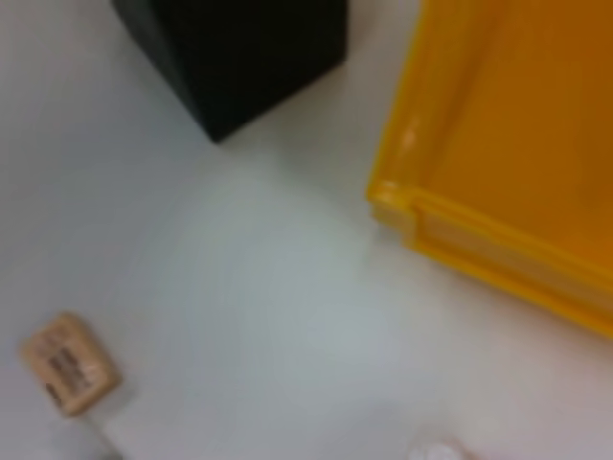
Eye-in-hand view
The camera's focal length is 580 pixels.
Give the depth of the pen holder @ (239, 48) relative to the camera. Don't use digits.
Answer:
twenty-one centimetres
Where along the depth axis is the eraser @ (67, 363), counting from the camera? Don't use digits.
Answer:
twenty-one centimetres
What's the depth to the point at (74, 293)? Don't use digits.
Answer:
twenty-three centimetres
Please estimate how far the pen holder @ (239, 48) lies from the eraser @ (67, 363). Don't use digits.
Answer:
thirteen centimetres
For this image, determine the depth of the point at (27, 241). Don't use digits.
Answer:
twenty-four centimetres
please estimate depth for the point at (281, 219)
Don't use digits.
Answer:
twenty-four centimetres
